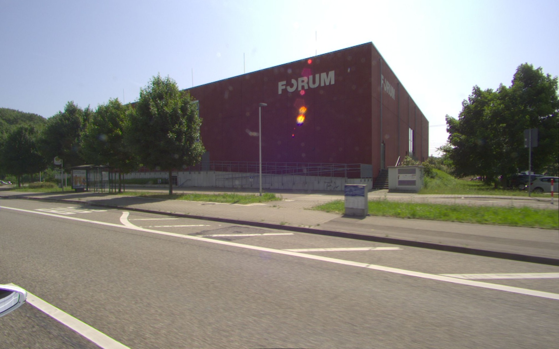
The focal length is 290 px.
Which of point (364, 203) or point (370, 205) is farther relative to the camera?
point (370, 205)

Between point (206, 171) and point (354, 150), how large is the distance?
56.2ft

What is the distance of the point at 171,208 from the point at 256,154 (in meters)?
17.6

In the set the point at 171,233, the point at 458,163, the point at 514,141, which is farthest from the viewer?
the point at 458,163

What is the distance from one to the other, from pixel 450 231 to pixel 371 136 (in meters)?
17.7

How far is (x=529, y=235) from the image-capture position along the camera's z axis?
7169 millimetres

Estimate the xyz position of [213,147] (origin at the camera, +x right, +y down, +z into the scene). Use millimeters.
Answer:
(-8042, -3848, 34754)

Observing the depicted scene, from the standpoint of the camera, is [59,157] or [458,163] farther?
[59,157]

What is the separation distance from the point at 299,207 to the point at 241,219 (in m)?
3.31

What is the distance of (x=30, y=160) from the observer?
1447 inches

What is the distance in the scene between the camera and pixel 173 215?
12.6 m

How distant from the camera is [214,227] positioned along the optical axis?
31.0 feet

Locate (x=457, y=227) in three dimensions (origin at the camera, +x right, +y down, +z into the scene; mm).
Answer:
(5060, 1311, 8127)

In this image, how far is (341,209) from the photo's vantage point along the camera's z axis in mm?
11520

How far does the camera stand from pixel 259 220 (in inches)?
398

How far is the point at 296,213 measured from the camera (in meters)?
11.4

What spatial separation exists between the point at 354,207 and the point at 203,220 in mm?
5796

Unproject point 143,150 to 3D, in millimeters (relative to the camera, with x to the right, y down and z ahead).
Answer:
(-9142, -1872, 19149)

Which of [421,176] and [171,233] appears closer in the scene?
[171,233]

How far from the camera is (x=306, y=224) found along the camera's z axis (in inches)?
364

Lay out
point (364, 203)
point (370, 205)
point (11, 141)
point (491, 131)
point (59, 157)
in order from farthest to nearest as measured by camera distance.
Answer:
point (11, 141), point (59, 157), point (491, 131), point (370, 205), point (364, 203)

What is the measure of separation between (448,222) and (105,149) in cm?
2672

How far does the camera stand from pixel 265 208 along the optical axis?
13.0 m
